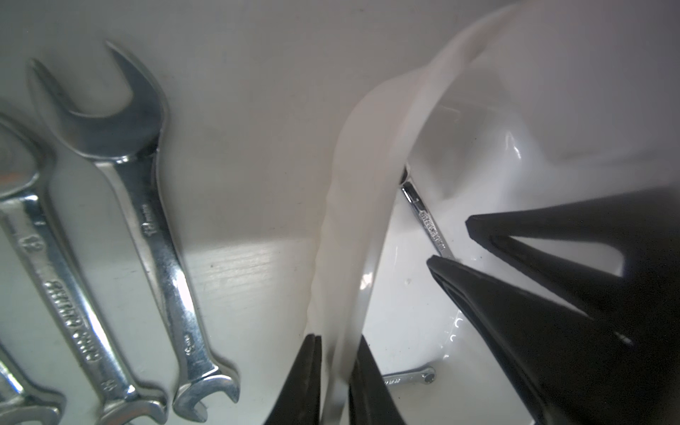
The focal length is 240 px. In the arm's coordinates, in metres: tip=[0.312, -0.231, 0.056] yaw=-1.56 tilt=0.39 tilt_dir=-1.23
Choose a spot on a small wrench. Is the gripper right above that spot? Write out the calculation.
Small wrench: at (423, 375)
Going straight down, the gripper lands at: (308, 277)
Offset right in the image ≈ 0.094 m
Offset up in the image ≈ -0.111 m
Image right, in the arm's axes = (cos(yaw), sin(yaw)) = (cos(-1.56), sin(-1.56)) = (0.011, -1.000)
Image up, in the arm's axes = (-sin(yaw), cos(yaw)) = (1.000, 0.011)
Move = offset right · image right + offset up · image up = 0.094 · (0.011, -1.000) + (-0.111) · (1.000, 0.011) = (-0.110, -0.095) m
Goal = tip + move = (0.312, -0.231) + (-0.110, -0.095) = (0.202, -0.326) m
Length of the move = √((-0.110)² + (-0.095)²) = 0.145 m
Lined up (within 0.02 m)? 0.145 ≥ 0.02, so no
